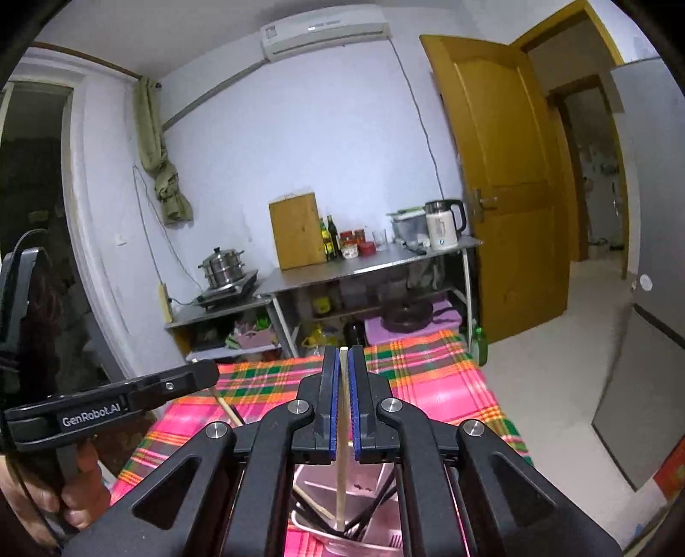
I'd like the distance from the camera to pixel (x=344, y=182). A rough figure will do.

1.5m

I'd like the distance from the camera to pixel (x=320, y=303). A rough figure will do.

1.6m

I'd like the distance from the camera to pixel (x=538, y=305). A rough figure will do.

1.4m

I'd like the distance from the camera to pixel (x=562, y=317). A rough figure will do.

1.4m

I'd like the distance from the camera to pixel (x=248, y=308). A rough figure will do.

1.3m

